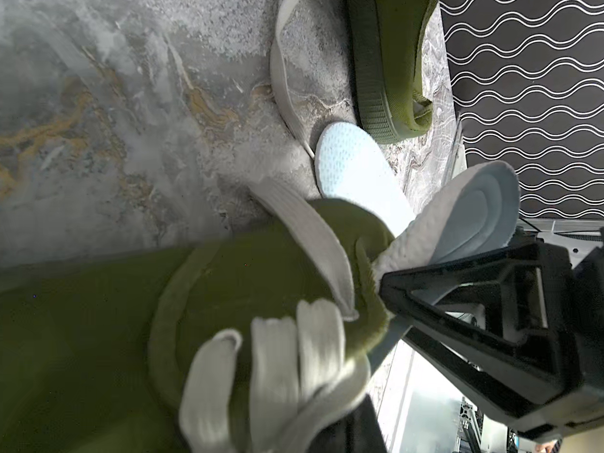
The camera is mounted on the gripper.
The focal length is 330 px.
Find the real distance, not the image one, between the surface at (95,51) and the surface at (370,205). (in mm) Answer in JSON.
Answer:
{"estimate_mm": 218}
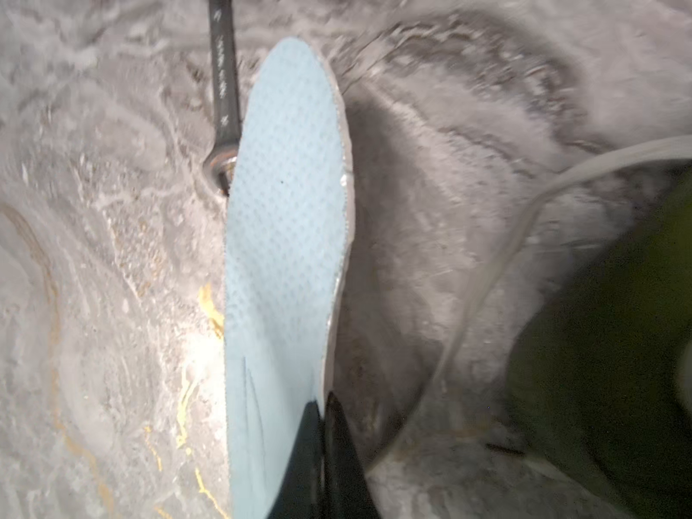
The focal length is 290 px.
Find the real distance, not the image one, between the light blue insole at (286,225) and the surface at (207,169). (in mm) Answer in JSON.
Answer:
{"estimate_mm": 75}
